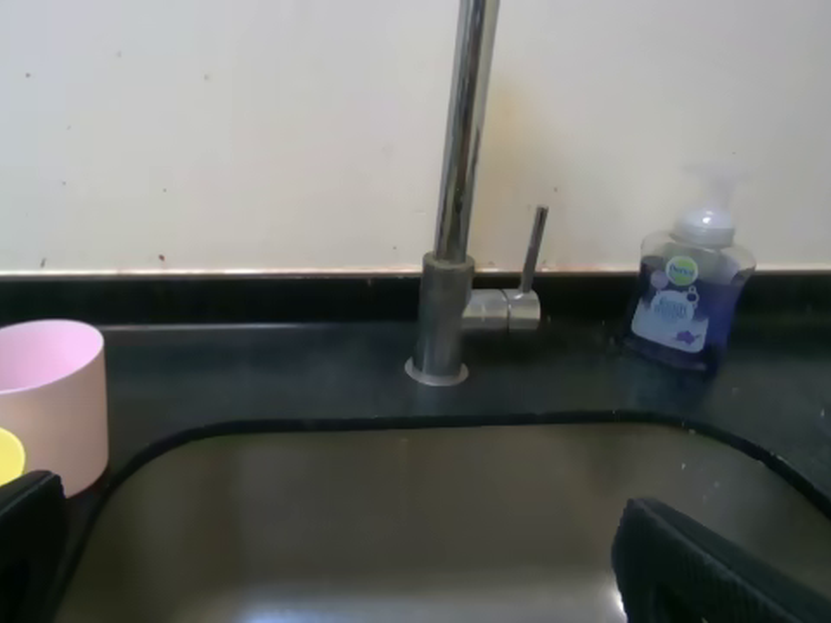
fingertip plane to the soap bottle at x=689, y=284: 31 cm
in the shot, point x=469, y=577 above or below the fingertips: Below
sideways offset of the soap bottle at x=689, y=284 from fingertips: Right 24 cm
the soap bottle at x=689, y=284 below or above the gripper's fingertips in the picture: Above
